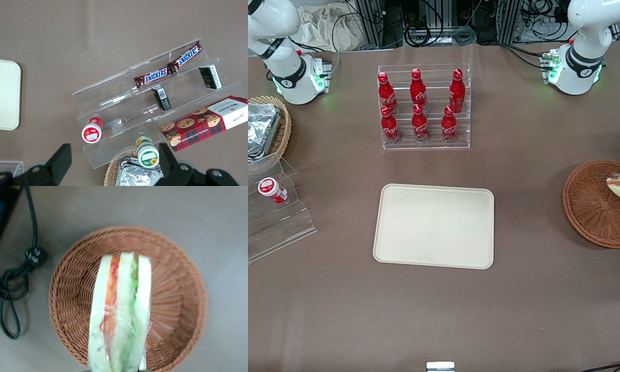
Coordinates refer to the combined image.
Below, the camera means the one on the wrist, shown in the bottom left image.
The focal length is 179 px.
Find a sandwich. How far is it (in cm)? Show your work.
Pixel: (118, 330)
Endpoints: (89, 324), (148, 327)
Size in the image = √((148 − 89)² + (327 − 324)²) = 59 px
True size ≈ 4.2 cm
Distance from the camera = focal length × true size ÷ size in the image = 179 × 4.2 ÷ 59 = 12.7 cm
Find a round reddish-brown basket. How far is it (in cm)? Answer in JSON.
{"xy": [180, 293], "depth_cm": 35.4}
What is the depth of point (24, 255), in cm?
38.1
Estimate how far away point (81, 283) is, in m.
0.37
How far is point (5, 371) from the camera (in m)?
0.44
